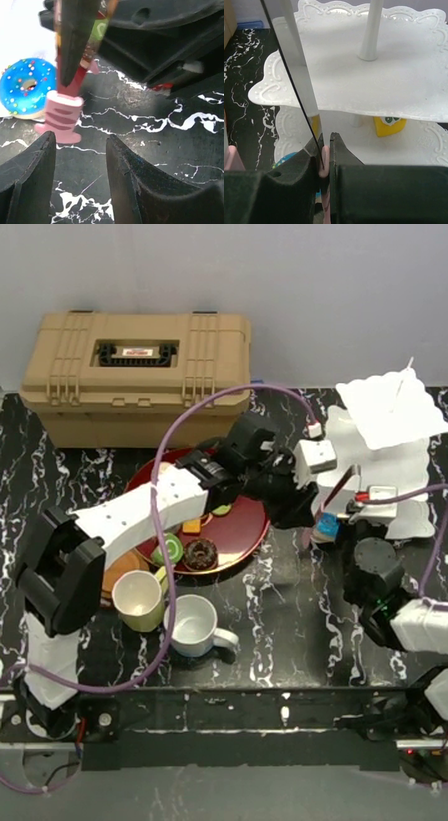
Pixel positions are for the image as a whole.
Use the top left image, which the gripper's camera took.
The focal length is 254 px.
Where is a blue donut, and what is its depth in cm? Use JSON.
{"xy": [13, 93], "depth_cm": 25.0}
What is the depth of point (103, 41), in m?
0.16
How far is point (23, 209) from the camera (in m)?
0.07
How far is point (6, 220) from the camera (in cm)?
5.7
